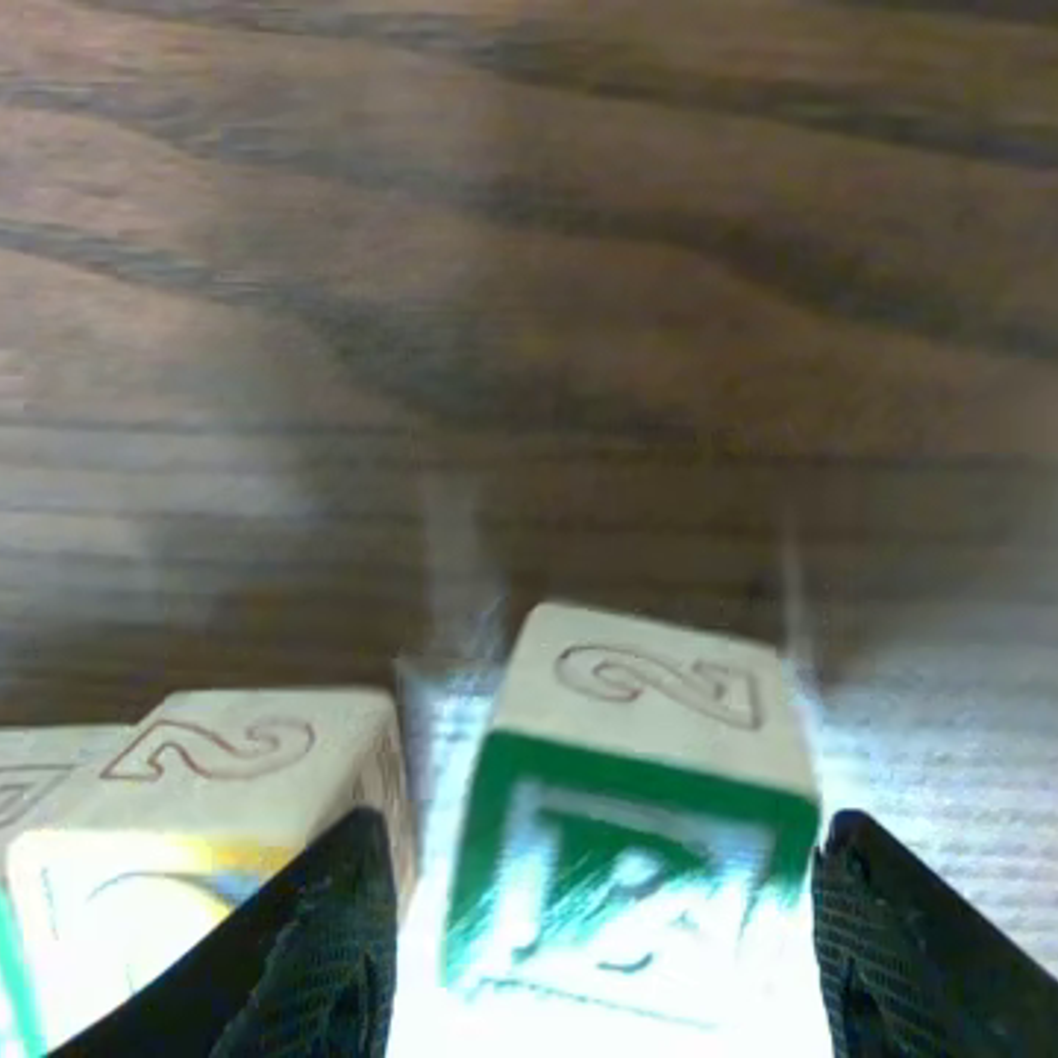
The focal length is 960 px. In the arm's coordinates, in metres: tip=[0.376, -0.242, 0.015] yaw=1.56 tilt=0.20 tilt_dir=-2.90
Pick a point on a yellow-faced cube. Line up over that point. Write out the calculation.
Yellow-faced cube: pixel (210, 839)
Spot straight below the gripper: (585, 867)
Gap right in the picture ≈ -0.034 m
Gap up in the picture ≈ 0.006 m
Picture right, in the arm's axes = (cos(yaw), sin(yaw)) = (cos(1.56), sin(1.56)) = (0.011, 1.000)
Picture up, in the arm's axes = (-sin(yaw), cos(yaw)) = (-1.000, 0.011)
Move = gap right × picture right + gap up × picture up = -0.034 × (0.011, 1.000) + 0.006 × (-1.000, 0.011) = (-0.006, -0.034) m
Target = tip + move = (0.376, -0.242) + (-0.006, -0.034) = (0.370, -0.276) m
Distance to move = √((-0.006)² + (-0.034)²) = 0.035 m
Lined up before moving (within 0.02 m)? 0.035 ≥ 0.02, so no
